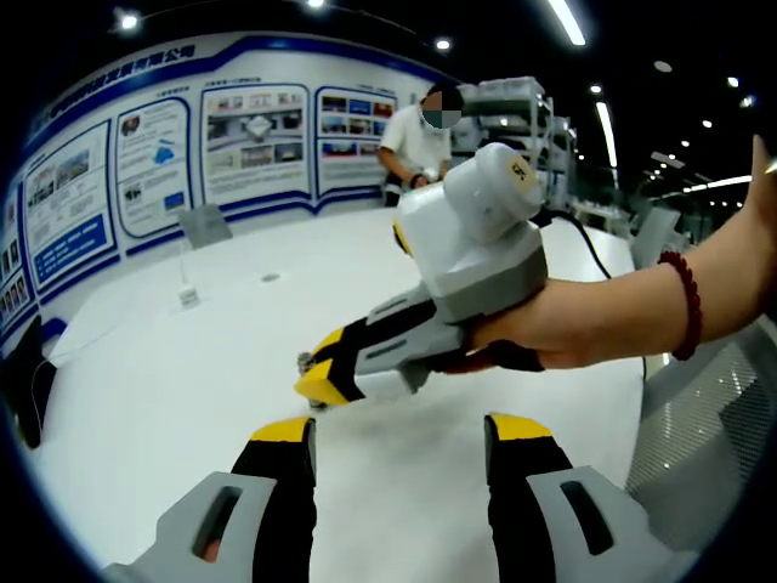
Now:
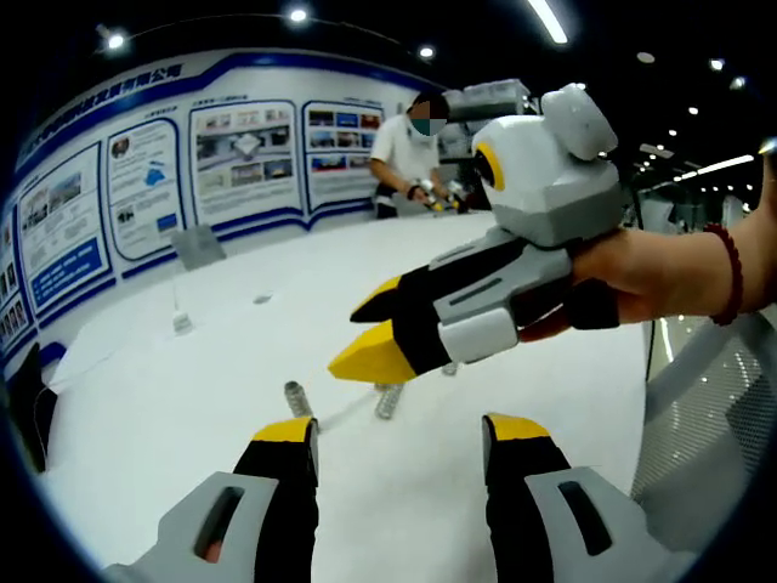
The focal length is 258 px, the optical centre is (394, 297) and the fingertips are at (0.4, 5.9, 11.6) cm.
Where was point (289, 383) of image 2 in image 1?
[302, 354]
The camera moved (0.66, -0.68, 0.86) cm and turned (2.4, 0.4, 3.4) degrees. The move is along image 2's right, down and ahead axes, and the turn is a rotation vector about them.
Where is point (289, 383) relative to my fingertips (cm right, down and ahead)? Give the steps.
Match in image 1: (302, 354)
Lens distortion: too large to triangulate
Depth ≈ 17.7 cm
Right of the camera ≈ -8.0 cm
Down from the camera ≈ 6.5 cm
Offset = (right, down, depth) - fingertips = (-8.0, 6.5, 17.7) - (0.4, 5.9, 11.6) = (-8.4, 0.6, 6.1) cm
Between the fingers? no
